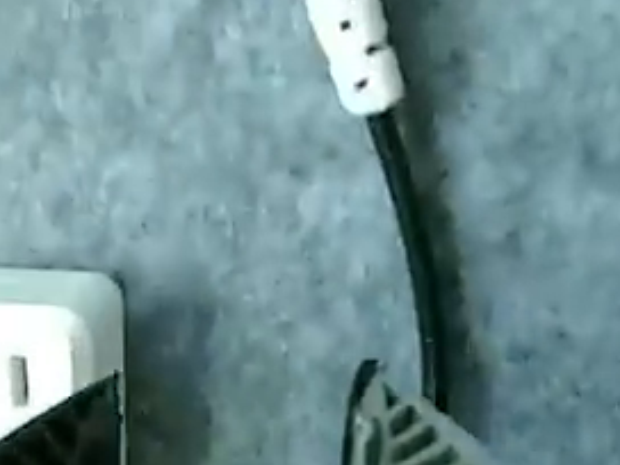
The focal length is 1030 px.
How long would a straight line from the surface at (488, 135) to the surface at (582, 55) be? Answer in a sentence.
In the real scene, the surface at (488, 135) and the surface at (582, 55) are separated by 1.4cm, point to point.
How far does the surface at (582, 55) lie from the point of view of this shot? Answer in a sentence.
The camera is separated from the surface at (582, 55) by 12.9cm.
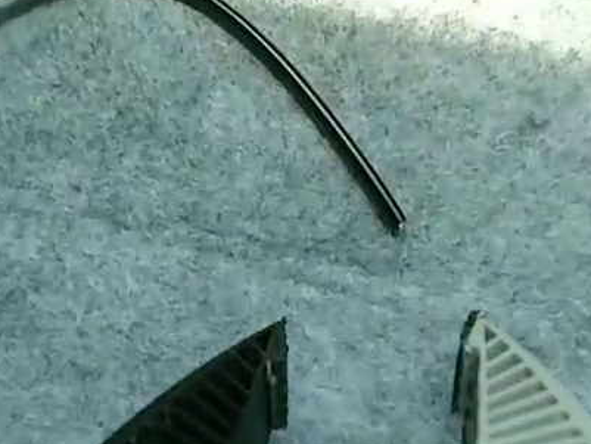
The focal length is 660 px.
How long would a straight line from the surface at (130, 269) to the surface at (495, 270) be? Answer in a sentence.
In the real scene, the surface at (130, 269) and the surface at (495, 270) are separated by 8.0cm, point to point.
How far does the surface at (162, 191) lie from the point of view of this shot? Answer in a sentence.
The camera is separated from the surface at (162, 191) by 14.9cm.
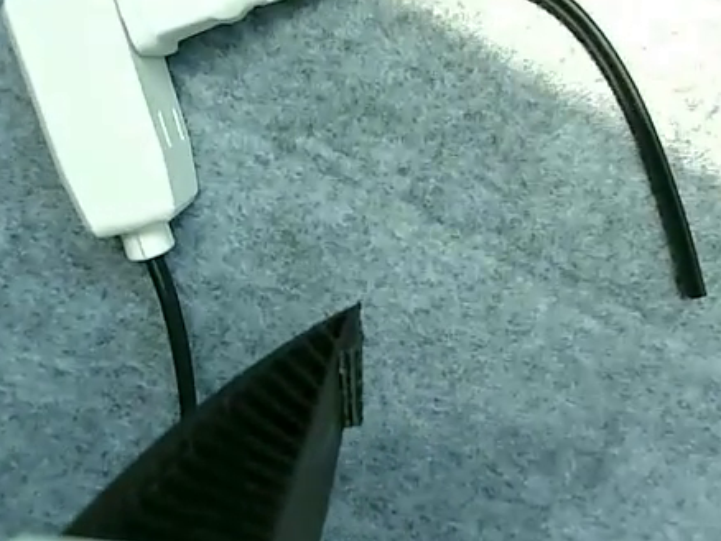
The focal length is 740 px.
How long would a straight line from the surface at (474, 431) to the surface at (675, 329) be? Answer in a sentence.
In the real scene, the surface at (474, 431) and the surface at (675, 329) are separated by 5.4cm, point to point.
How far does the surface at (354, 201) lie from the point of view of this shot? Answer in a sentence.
The camera is separated from the surface at (354, 201) by 17.1cm.
